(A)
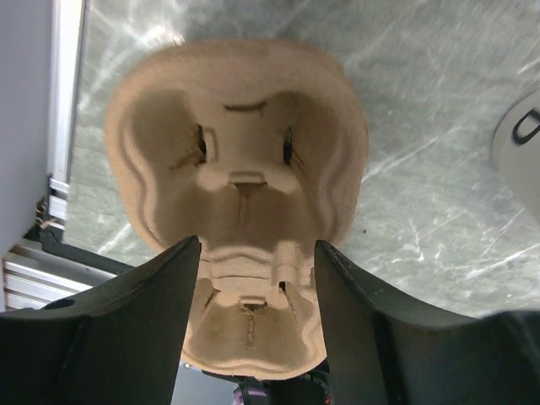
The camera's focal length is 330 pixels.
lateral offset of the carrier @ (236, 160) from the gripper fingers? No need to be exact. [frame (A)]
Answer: left 12 mm
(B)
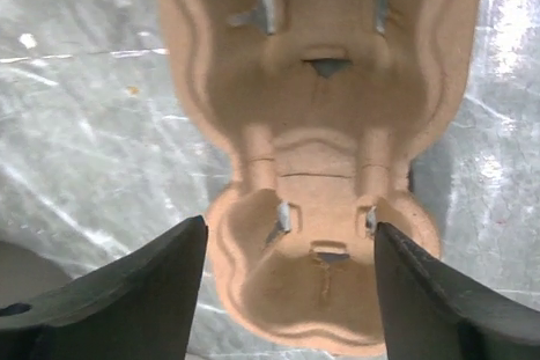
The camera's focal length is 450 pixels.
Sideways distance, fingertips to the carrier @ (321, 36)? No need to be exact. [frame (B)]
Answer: right 11 mm
